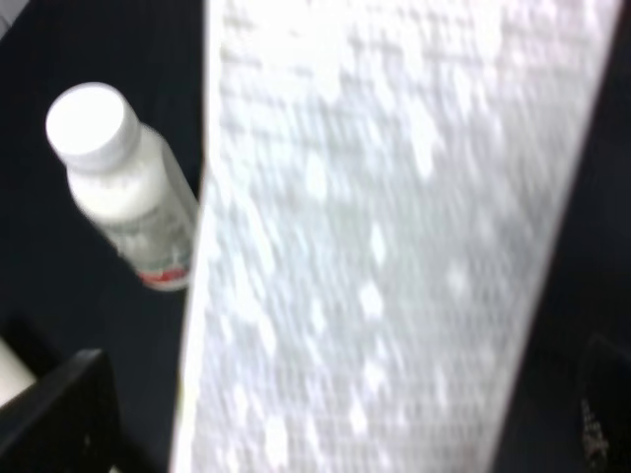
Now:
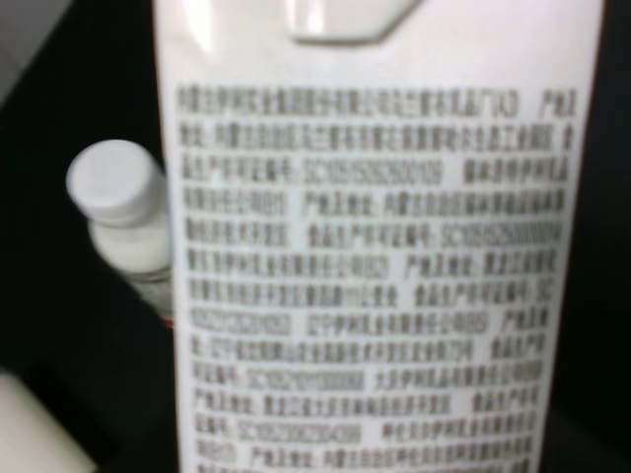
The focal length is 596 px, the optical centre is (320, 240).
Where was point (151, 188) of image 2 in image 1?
[127, 132]
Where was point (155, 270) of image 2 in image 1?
[131, 219]
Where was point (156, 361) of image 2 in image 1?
[132, 315]
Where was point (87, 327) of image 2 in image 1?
[63, 280]
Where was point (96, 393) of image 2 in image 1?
[70, 345]
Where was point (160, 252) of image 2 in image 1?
[137, 200]
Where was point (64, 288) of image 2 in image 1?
[41, 241]
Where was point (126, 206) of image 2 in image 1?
[103, 150]
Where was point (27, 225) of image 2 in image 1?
[5, 178]
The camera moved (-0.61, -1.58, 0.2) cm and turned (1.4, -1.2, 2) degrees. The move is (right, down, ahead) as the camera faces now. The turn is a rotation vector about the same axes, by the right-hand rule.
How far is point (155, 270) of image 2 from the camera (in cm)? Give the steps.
In image 1: (131, 219)
Lens distortion: small
With the camera's turn undone = (131, 219) rotated by (-1.4, 1.2, -2) degrees = (144, 240)
Shift in y = 240 − 270 = -30 px
Pixels from centre = 240 − 240 = 0 px
Depth = (focal length × move down − pixels from centre × move ahead) / shift = (596 × (-1.58) − 0 × 0.2) / (-30) = (-941.68 − 0) / (-30) = -941.68 / (-30) = 31.4 cm
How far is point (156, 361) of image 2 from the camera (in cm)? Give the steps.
In image 1: (132, 315)
Lens distortion: small
With the camera's turn undone = (132, 315) rotated by (-1.4, 1.2, -2) degrees = (148, 336)
Shift in y = 336 − 361 = -25 px
Pixels from centre = 336 − 240 = 96 px
Depth = (focal length × move down − pixels from centre × move ahead) / shift = (596 × (-1.58) − 96 × 0.2) / (-25) = (-941.68 − 19.2) / (-25) = -960.88 / (-25) = 38.4 cm
